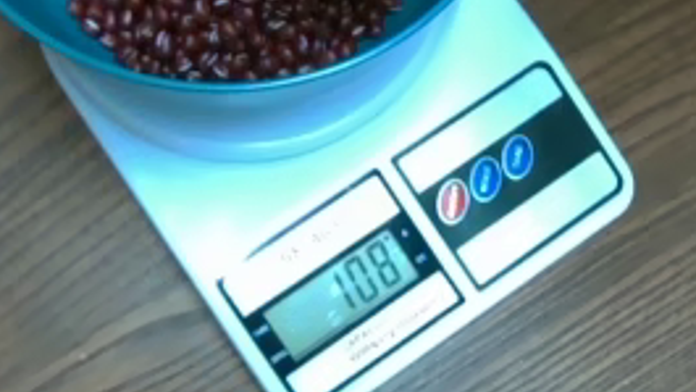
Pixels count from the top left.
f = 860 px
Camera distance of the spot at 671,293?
12.4 in
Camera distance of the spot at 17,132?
12.4 in
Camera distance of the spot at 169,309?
11.9 in
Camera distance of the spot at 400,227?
11.6 in
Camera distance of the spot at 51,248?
12.0 in
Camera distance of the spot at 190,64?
10.5 in
